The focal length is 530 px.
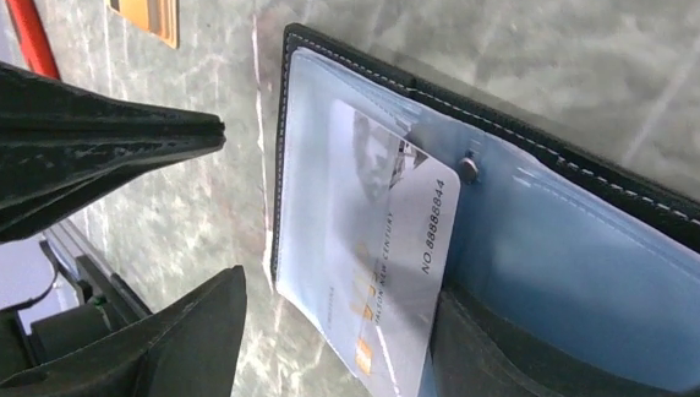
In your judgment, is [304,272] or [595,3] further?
[304,272]

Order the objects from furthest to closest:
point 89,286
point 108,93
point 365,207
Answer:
point 89,286, point 108,93, point 365,207

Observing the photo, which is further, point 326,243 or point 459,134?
point 326,243

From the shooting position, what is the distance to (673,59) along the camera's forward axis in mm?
94

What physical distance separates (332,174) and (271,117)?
5.2 centimetres

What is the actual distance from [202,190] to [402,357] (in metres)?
0.155

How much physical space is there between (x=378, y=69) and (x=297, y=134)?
0.040m

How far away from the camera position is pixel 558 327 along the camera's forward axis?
11.6cm

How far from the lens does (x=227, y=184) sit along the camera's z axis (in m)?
0.245

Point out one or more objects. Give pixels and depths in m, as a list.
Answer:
- card holder (610, 185): 0.104 m

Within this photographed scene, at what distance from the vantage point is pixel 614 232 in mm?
103

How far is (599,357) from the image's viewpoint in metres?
0.109

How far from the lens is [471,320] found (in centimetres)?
10.3

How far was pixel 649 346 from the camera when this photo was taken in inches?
3.97

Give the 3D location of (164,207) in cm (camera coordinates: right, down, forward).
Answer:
(-11.0, 0.6, 31.7)

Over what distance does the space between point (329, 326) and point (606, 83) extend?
116 mm

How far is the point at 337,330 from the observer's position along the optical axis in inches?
6.94

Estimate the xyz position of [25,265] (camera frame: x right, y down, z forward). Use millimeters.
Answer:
(-419, 86, 681)
